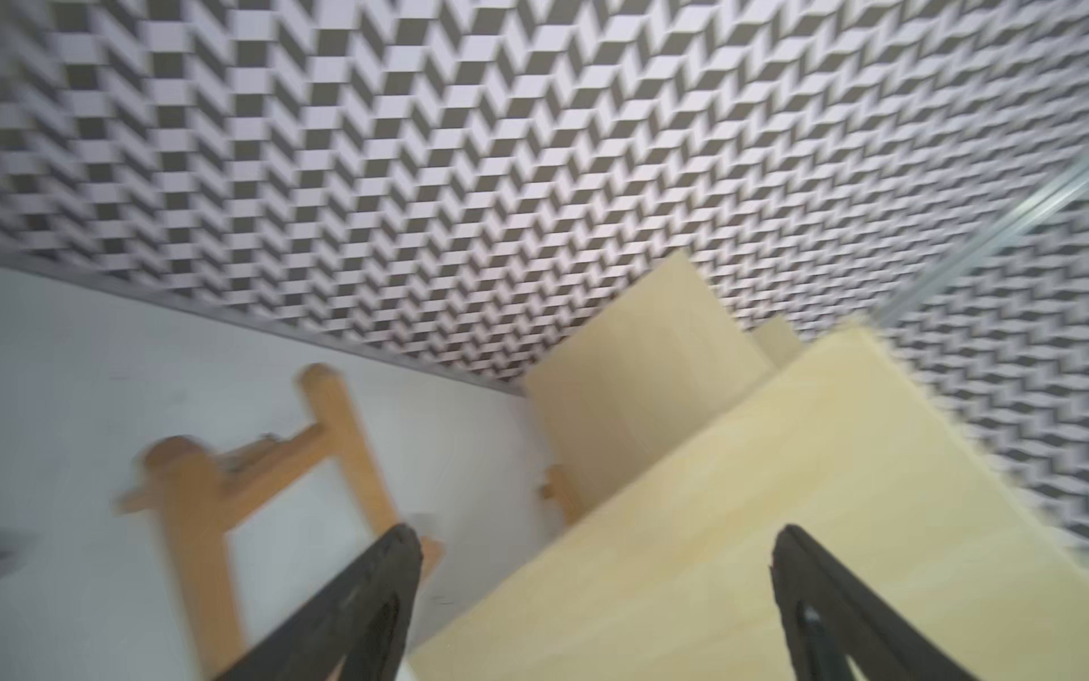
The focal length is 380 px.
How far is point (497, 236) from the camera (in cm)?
47.3
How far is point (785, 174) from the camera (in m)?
0.488
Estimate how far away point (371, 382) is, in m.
0.555
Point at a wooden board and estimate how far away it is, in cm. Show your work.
Location: (659, 362)
Edges: (551, 448), (726, 311)
Apparent size = √((726 − 551)² + (448 − 311)²) = 222 px
Real size ≈ 30.8 cm
Distance = focal length × real size / apparent size = 380 × 30.8 / 222 = 52.7 cm
